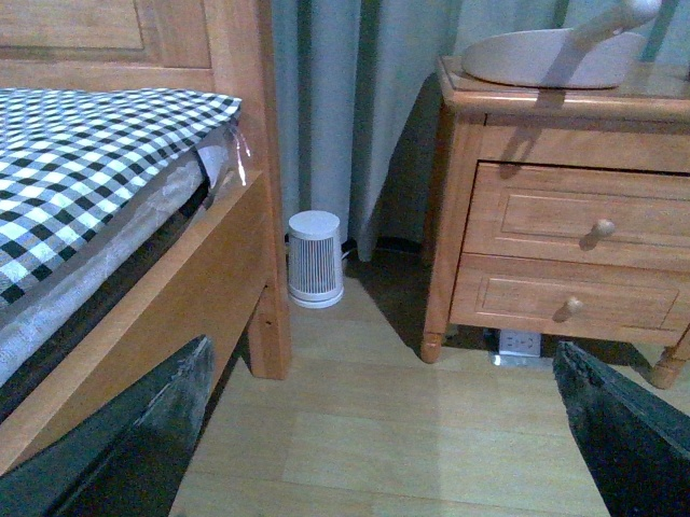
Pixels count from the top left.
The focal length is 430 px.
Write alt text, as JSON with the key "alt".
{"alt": "Bedroom corner with a wooden bed, a curtain and a wooden chest of drawers, seen between two dark gripper fingers"}
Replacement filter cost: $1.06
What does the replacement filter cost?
$1.06
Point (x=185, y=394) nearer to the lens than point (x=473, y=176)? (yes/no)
Yes
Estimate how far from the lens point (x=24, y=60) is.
Approximately 53 cm
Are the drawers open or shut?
The drawers are shut.
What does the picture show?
A bedroom corner with a wooden bed, a wooden chest of drawers, a blue-grey curtain and a white cylindrical device on the floor, with dark gripper fingers at the lower edges.
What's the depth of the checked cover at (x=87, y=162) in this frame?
Approximately 29 cm
